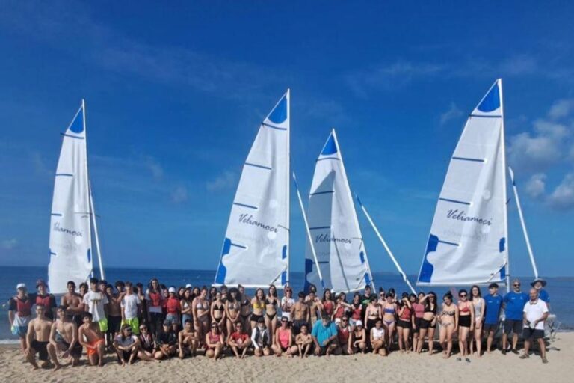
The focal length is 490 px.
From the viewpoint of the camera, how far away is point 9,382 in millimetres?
8656

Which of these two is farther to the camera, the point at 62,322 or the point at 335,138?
the point at 335,138

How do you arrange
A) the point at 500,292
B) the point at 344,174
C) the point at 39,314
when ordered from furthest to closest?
the point at 344,174
the point at 500,292
the point at 39,314

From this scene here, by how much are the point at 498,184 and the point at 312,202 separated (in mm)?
5641

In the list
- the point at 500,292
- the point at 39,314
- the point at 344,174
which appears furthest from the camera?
the point at 344,174

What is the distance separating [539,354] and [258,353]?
606cm

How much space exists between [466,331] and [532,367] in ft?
4.51

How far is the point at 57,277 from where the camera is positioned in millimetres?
13945

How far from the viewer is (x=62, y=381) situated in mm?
8625

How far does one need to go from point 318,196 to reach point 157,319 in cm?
681

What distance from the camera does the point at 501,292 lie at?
13.1 m

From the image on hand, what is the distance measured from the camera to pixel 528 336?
10211 millimetres

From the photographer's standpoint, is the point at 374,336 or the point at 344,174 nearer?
the point at 374,336

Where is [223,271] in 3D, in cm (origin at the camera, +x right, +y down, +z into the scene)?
(-180, 226, 1377)

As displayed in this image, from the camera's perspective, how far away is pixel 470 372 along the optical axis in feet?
31.0

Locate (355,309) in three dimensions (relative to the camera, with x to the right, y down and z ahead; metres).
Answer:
(1.55, 2.67, 11.07)

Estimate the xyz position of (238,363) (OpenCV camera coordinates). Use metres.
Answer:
(-0.99, 3.48, 9.88)

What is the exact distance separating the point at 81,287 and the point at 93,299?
1.98 ft

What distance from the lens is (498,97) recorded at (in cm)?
1241

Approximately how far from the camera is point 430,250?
1266cm

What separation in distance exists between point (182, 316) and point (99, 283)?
192 centimetres

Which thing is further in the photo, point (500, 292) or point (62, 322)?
point (500, 292)

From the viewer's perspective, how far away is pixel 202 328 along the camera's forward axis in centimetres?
1084
